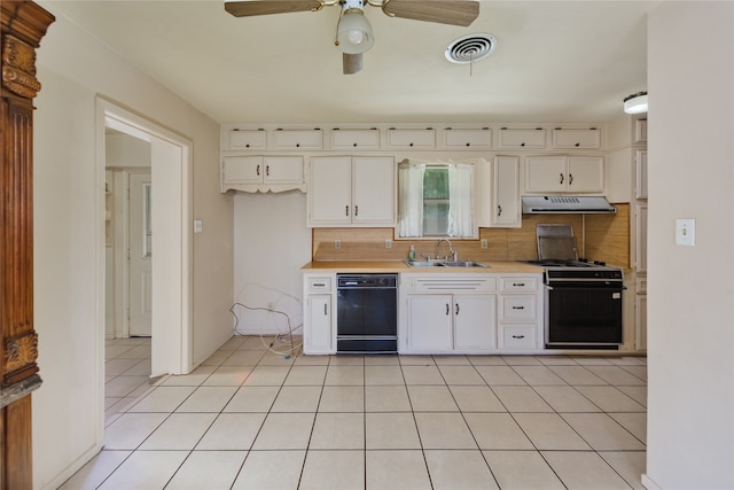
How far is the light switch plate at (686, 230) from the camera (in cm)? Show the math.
Endpoints: (685, 218), (685, 246)
Physical size ≈ 11.9 cm
Apparent size = 246 − 218 = 28 px
Focal length ≈ 340 px
Distance from the camera = focal length × physical size ÷ apparent size = 340 × 11.9 ÷ 28 = 144.5 cm
